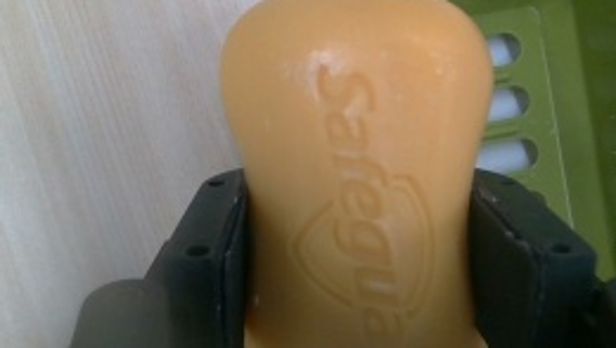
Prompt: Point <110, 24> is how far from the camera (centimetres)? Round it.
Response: around 17 centimetres

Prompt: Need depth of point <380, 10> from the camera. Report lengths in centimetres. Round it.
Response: around 8 centimetres

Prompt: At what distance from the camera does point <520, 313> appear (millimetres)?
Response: around 73 millimetres

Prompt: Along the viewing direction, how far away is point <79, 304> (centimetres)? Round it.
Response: around 18 centimetres

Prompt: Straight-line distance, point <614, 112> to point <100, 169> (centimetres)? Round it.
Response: around 16 centimetres

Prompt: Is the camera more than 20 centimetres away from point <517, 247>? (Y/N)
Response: N

